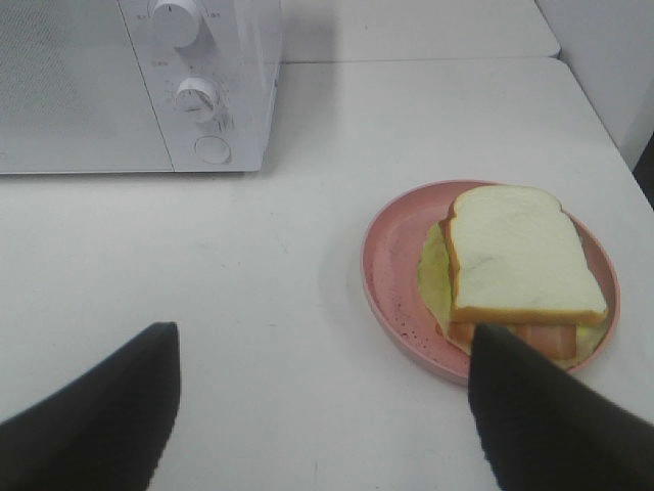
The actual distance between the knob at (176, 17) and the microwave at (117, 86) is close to 105 millimeters.
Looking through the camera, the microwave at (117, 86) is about 468 millimeters away.
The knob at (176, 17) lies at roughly 401 millimeters from the camera.
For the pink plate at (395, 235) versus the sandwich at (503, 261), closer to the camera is the sandwich.
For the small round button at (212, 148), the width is 36 millimeters.
